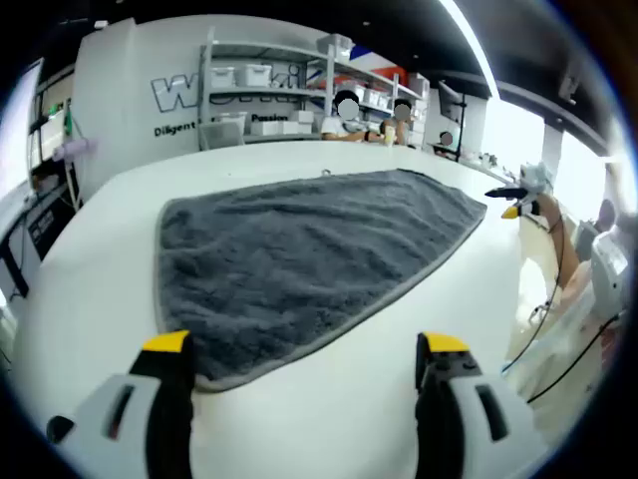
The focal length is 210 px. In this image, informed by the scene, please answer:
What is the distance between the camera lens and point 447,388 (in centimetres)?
5.2

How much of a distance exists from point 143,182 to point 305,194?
1.788 feet

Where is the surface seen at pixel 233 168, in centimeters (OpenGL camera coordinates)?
(-22.3, 20.1, -53.2)

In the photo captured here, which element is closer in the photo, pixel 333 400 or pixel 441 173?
pixel 333 400

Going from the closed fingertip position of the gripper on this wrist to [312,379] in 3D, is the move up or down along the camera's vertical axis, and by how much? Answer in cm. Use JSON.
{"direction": "down", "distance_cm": 3.7}

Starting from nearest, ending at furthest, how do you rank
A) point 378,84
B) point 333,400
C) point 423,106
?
point 333,400, point 378,84, point 423,106

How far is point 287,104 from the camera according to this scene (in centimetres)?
252.9

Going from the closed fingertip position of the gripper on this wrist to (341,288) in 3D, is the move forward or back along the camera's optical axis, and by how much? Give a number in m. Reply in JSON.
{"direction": "forward", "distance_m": 0.044}

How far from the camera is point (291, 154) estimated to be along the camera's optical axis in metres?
0.728

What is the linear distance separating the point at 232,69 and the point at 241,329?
235.0cm

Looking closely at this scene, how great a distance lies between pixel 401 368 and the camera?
11.4 centimetres

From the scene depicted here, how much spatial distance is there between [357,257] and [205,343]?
15.6 centimetres

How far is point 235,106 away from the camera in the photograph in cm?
212.7

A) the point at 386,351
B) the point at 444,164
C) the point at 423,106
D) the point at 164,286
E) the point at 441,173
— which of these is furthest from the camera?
the point at 423,106

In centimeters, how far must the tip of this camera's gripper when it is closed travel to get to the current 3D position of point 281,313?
2.7

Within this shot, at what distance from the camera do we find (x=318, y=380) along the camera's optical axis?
109 millimetres

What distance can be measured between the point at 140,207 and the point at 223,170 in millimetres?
262

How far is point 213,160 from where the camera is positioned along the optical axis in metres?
0.659

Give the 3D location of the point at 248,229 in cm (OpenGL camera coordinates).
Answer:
(-7.6, 1.3, -23.7)

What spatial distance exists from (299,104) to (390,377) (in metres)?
3.298

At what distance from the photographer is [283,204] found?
28.5cm

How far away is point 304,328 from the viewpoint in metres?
0.135

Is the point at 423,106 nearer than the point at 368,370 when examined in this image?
No

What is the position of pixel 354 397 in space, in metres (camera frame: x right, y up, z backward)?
(0.025, -0.096, -0.099)

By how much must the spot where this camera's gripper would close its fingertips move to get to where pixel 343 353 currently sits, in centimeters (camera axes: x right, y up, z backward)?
(2.3, -2.7, -0.3)

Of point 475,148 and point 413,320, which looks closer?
point 413,320

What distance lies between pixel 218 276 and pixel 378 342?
0.140 meters
